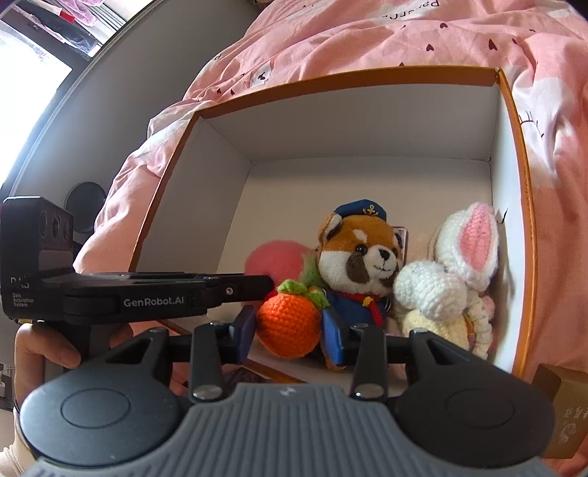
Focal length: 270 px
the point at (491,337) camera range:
0.126 m
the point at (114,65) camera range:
0.980 m
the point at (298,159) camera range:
0.321 m
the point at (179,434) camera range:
0.042 m
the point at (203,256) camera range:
0.308 m
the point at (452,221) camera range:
0.171 m
